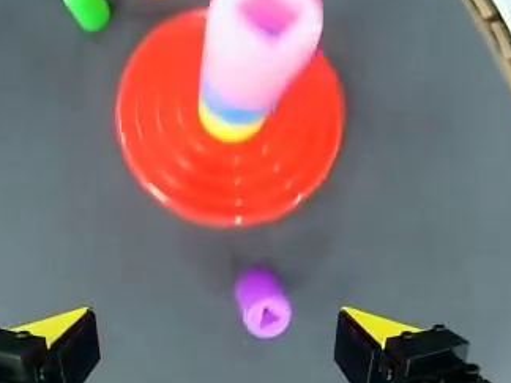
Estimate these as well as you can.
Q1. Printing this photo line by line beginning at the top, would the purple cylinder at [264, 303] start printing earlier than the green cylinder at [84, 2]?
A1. no

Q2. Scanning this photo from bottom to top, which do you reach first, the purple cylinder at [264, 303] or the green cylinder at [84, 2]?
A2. the purple cylinder

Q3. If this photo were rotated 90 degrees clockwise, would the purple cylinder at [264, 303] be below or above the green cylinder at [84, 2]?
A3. below

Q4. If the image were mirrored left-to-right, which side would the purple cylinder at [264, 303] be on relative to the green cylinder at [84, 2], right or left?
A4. left

